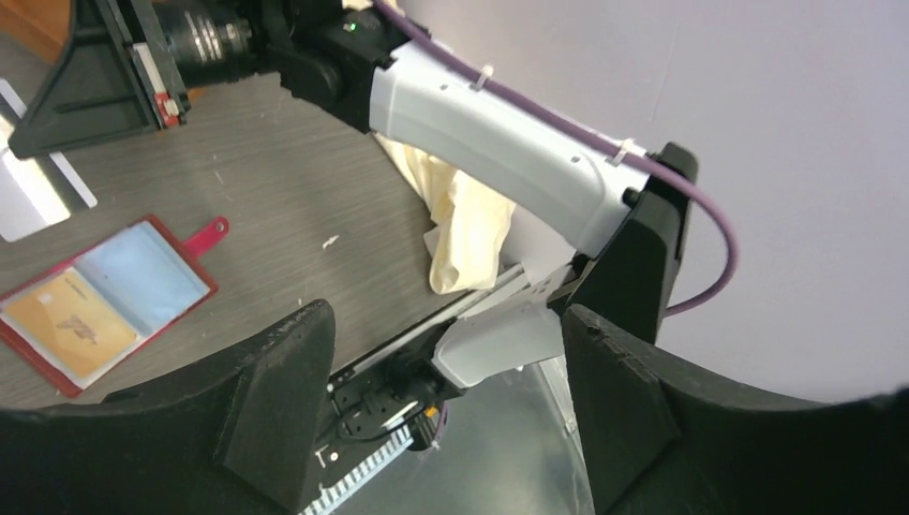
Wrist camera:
What distance along the pointing axis separates the jaws from the tan-gold credit card at (x=71, y=322) (metres)?
0.140

Along the tool's pointing axis, how far past the tip is the red card holder at (x=191, y=249) (metres)?
0.243

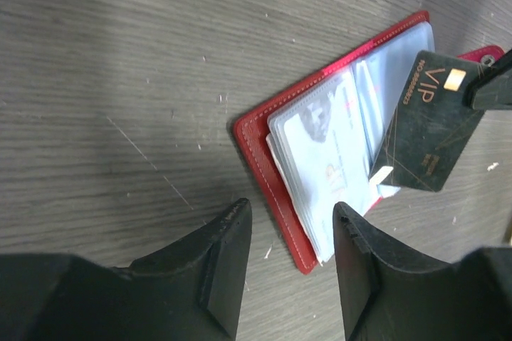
What distance along the pointing axis separates the jaws from the black VIP credit card at (x=434, y=120) (metres)?
0.058

